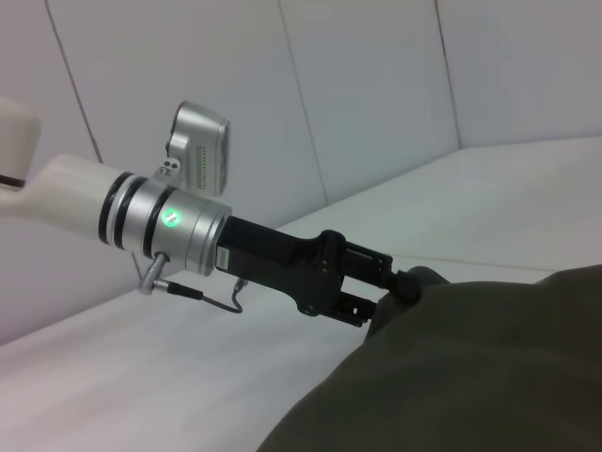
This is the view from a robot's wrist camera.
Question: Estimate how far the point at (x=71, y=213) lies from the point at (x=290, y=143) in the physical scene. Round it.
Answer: 26 inches.

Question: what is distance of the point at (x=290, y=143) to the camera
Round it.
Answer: 41 inches.

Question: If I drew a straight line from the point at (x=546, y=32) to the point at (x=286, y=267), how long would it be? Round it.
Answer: 35 inches.

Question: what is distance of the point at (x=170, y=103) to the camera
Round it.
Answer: 35 inches.

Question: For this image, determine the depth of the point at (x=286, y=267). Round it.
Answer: 17 inches.

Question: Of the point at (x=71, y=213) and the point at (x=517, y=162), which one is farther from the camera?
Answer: The point at (x=517, y=162).

